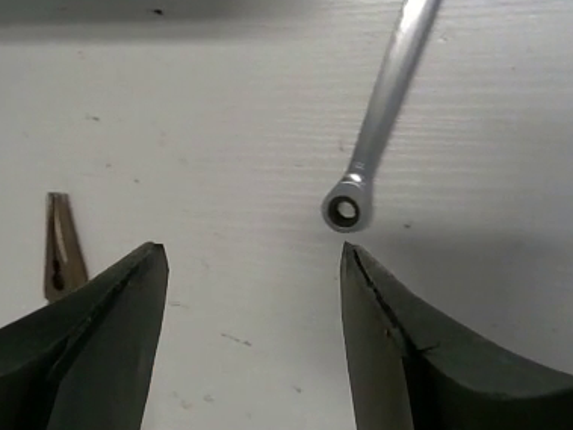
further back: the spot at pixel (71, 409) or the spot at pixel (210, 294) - The spot at pixel (210, 294)
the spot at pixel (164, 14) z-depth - 251 millimeters
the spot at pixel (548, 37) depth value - 203 millimeters
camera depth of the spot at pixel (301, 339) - 274 millimeters
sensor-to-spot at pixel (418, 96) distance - 224 millimeters
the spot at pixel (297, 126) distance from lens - 245 millimeters
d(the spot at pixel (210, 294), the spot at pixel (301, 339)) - 48 millimeters
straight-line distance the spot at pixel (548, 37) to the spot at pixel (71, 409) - 192 millimeters
